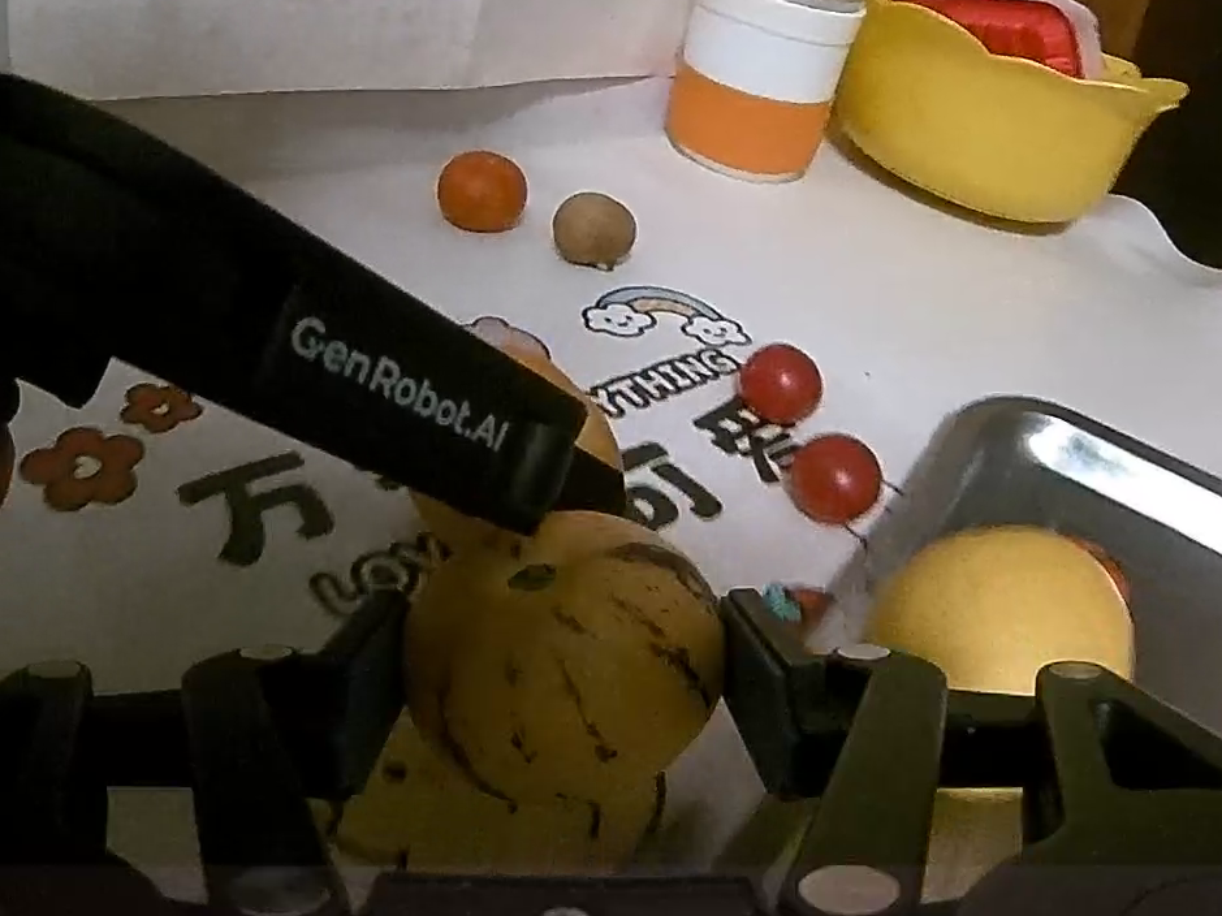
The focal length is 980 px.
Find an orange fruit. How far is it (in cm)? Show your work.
Pixel: (478, 188)
Edges: (436, 191), (526, 191)
Size in the image = 526 - 436 = 90 px
Physical size ≈ 3.3 cm
Depth = focal length · physical size / size in the image = 980 · 3.3 / 90 = 35.9 cm
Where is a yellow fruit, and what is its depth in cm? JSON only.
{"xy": [565, 652], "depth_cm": 11.5}
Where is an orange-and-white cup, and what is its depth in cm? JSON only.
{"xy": [774, 24], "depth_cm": 41.0}
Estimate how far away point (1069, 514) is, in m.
0.275
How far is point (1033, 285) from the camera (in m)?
0.426
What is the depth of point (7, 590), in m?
0.182
